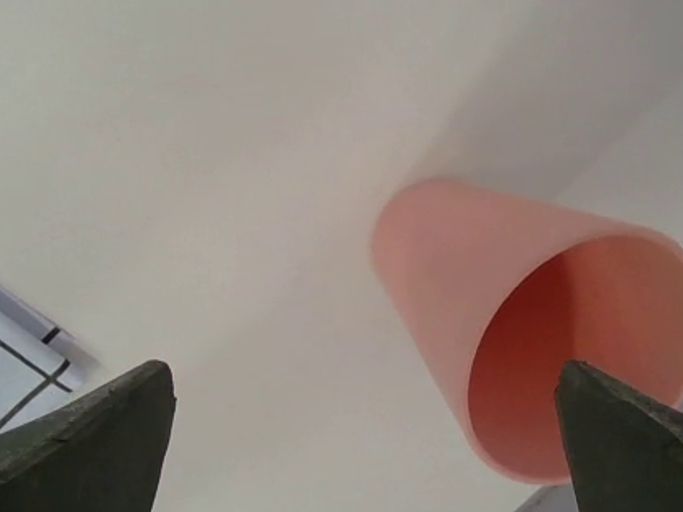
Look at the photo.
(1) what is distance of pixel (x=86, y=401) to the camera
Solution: It's about 11.4 centimetres away.
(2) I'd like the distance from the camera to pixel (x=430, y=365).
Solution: The camera is 20.8 centimetres from pixel (x=430, y=365).
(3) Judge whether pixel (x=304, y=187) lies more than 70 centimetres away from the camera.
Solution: No
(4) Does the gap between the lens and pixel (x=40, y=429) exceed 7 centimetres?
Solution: Yes
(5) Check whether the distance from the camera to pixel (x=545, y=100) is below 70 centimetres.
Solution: Yes
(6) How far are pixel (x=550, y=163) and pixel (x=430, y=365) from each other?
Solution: About 15.1 centimetres.
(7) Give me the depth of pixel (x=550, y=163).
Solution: Its depth is about 31.3 centimetres.
